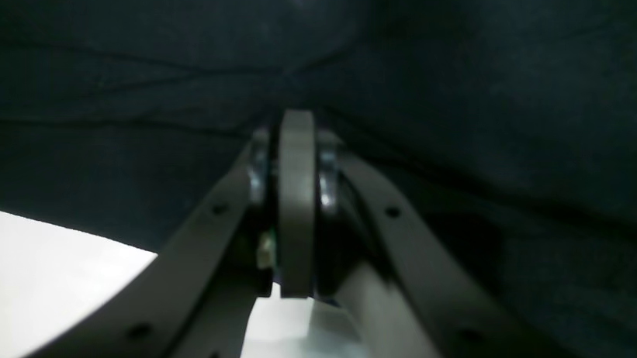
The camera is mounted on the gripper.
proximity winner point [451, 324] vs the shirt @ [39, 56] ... point [451, 324]
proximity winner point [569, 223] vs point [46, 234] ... point [569, 223]
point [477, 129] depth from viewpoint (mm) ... 164
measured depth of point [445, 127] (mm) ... 160
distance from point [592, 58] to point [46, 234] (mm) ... 264
